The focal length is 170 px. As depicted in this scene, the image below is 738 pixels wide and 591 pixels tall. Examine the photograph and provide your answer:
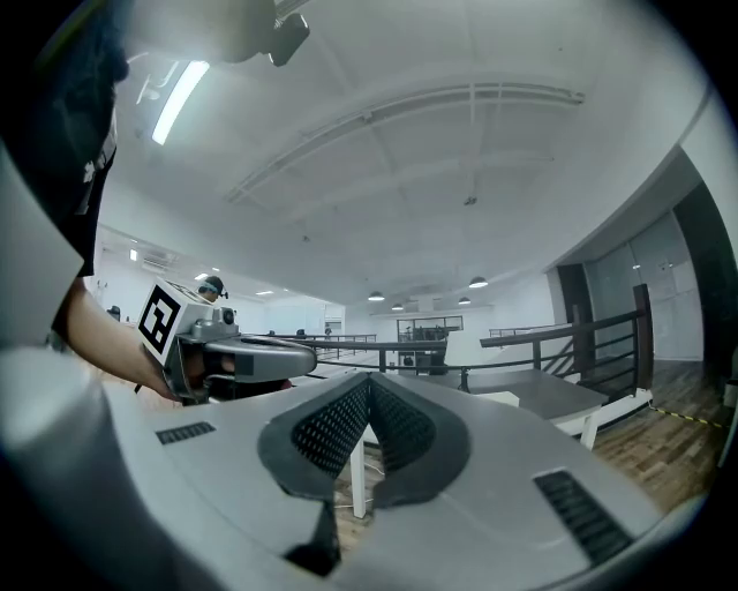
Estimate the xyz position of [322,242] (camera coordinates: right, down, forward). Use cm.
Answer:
(-132.3, -133.3, 482.6)

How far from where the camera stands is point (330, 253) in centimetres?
531.6

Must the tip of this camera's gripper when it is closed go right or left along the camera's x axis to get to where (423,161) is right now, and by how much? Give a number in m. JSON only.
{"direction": "right", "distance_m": 0.903}

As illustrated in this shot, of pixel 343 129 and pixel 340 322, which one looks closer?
pixel 343 129

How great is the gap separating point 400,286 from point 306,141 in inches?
249.67

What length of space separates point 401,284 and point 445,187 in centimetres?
495.9

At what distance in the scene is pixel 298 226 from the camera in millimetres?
4076

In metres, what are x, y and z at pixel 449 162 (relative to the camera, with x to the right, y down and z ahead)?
(1.324, -2.096, 2.356)

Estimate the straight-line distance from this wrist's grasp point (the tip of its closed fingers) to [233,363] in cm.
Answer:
12.8

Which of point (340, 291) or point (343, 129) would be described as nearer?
point (343, 129)

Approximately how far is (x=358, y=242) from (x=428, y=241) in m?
1.99

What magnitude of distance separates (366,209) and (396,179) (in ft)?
3.21

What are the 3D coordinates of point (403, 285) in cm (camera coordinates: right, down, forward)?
(149.8, -17.1, 751.9)

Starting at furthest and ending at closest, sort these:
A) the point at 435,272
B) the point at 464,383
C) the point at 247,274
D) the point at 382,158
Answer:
the point at 435,272
the point at 247,274
the point at 382,158
the point at 464,383

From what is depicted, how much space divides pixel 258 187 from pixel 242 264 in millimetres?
2504

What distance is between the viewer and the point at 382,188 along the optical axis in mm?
3036

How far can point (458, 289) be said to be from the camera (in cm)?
685.0

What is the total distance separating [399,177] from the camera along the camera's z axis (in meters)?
2.77

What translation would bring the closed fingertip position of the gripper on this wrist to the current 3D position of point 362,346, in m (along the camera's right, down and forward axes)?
(-0.055, 0.541, 1.654)

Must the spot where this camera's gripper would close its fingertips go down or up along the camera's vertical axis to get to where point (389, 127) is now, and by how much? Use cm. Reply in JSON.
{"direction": "up", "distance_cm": 227.7}

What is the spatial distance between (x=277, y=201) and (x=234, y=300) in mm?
5831

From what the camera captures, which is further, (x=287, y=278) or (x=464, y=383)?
(x=287, y=278)

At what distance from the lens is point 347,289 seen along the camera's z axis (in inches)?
261.71

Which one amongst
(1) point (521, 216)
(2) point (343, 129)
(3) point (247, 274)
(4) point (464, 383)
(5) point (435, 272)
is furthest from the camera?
(5) point (435, 272)

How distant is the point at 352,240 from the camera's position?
4.71 m

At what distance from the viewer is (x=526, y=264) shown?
3528mm

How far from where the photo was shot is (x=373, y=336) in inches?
293.81
